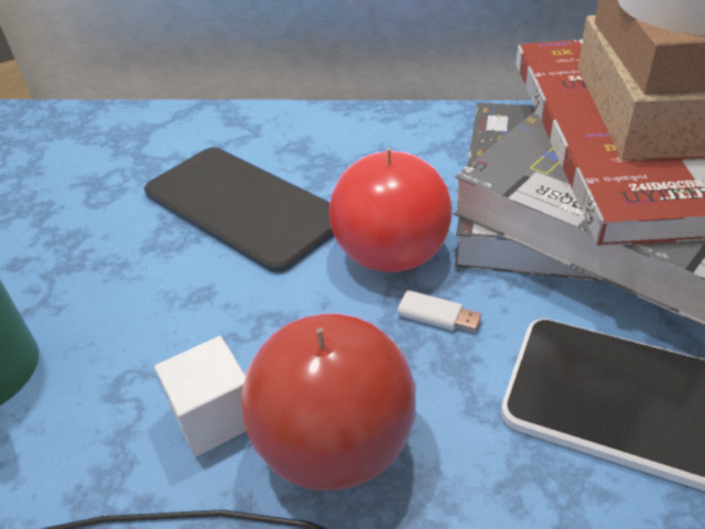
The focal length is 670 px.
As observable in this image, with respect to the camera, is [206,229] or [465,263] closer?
[465,263]

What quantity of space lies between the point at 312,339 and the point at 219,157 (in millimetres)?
271

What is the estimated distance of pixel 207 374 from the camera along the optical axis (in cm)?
31.9

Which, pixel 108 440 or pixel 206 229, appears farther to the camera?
pixel 206 229

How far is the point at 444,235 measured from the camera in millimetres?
391

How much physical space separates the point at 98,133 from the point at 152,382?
289mm

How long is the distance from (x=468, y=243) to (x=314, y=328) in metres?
0.149

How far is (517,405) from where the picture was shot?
327mm

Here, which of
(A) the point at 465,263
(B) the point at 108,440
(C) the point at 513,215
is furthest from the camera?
(A) the point at 465,263

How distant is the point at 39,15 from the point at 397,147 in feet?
1.321

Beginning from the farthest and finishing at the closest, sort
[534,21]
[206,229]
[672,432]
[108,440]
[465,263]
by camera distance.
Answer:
[534,21] → [206,229] → [465,263] → [108,440] → [672,432]

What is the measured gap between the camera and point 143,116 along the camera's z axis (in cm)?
58.4

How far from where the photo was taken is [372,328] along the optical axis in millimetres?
296

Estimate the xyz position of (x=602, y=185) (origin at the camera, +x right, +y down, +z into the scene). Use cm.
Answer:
(13.1, -4.1, 35.2)

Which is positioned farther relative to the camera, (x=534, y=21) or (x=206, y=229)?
(x=534, y=21)

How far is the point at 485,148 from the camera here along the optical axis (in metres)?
0.465

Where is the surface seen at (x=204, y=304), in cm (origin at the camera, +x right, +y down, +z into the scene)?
(-9.0, 2.4, 40.5)

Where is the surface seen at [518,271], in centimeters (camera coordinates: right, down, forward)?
(10.1, 0.4, 40.7)

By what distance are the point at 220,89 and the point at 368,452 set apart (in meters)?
0.514

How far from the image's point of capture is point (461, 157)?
506mm

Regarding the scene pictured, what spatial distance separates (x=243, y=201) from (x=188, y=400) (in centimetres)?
19.2

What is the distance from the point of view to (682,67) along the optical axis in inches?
13.25

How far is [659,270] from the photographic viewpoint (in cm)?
33.6
